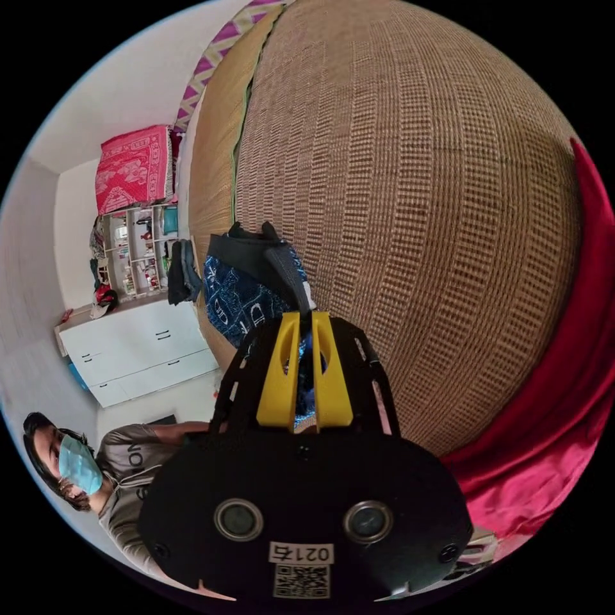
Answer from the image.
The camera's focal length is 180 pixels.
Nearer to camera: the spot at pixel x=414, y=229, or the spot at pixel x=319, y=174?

the spot at pixel x=414, y=229

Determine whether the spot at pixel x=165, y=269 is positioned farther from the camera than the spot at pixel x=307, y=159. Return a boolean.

true

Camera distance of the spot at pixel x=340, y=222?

~16.9 cm

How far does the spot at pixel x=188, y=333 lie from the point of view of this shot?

~207.8 cm

